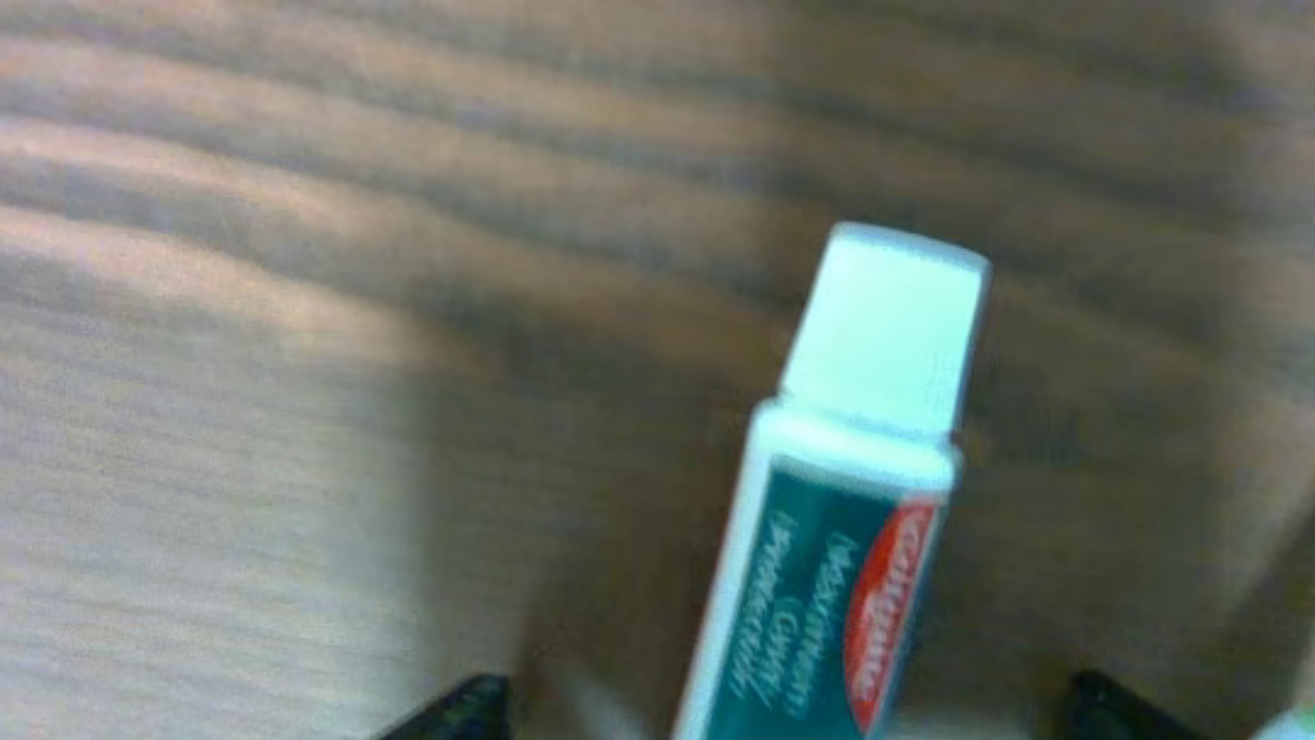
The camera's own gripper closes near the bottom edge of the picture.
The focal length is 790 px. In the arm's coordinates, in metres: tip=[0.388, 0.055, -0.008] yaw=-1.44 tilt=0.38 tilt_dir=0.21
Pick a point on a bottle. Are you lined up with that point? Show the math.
Bottle: at (851, 463)
Spot straight below the gripper: (763, 718)
Offset right in the image ~ 0.008 m
Offset up in the image ~ 0.033 m
Image right, in the arm's axes = (cos(yaw), sin(yaw)) = (cos(-1.44), sin(-1.44)) = (0.130, -0.991)
Image up, in the arm's axes = (-sin(yaw), cos(yaw)) = (0.991, 0.130)
Move = offset right * image right + offset up * image up = 0.008 * (0.130, -0.991) + 0.033 * (0.991, 0.130) = (0.034, -0.004) m
Target = tip + move = (0.388, 0.055) + (0.034, -0.004) = (0.422, 0.051) m
Length of the move = sqrt(0.034**2 + (-0.004)**2) = 0.034 m
Lined up (within 0.02 m)? 0.034 >= 0.02, so no
